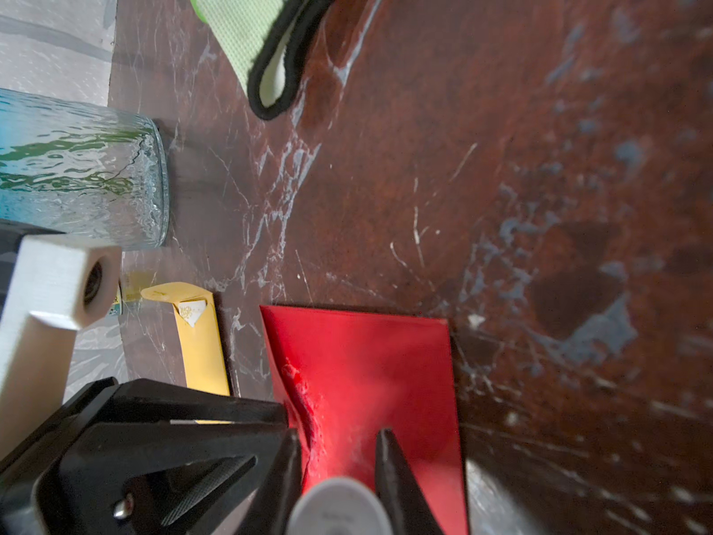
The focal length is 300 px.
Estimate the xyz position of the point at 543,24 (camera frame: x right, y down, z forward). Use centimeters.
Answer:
(4.1, -5.0, 6.9)

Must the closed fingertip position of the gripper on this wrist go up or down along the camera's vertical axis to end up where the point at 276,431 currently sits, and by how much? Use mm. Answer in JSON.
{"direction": "down", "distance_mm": 19}

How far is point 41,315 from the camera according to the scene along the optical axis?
0.097 metres

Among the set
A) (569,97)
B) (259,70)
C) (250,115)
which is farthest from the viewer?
(250,115)

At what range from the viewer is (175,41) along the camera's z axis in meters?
0.218

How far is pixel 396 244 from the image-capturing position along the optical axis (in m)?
0.102

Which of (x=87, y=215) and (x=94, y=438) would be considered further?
(x=87, y=215)

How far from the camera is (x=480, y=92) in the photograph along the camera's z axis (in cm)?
8.0

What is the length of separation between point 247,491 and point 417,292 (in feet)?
0.378

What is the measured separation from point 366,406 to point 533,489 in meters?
0.056

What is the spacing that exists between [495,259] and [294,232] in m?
0.089

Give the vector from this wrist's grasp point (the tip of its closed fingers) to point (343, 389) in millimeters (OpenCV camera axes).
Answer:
(0, -3, 31)

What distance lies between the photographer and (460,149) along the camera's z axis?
8.4cm

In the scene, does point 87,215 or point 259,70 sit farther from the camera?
point 87,215

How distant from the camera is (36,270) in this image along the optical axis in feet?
0.311

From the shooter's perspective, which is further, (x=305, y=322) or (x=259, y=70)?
(x=305, y=322)

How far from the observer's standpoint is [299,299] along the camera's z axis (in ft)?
0.470

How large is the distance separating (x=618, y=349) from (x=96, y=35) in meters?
0.599

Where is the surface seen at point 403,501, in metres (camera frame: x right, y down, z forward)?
(0.010, 0.046, 0.064)

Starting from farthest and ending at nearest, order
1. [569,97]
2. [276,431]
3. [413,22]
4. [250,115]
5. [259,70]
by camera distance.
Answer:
1. [250,115]
2. [276,431]
3. [259,70]
4. [413,22]
5. [569,97]

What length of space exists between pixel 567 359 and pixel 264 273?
0.137 m

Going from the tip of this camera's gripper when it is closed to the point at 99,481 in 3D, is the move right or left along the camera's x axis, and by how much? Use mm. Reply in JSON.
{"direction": "left", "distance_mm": 85}

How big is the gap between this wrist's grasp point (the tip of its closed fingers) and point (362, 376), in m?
0.027

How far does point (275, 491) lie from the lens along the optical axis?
66mm

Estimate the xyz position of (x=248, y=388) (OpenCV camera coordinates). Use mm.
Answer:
(-72, 75, 194)

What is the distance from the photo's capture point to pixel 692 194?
0.190 ft

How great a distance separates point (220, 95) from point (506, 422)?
0.206 metres
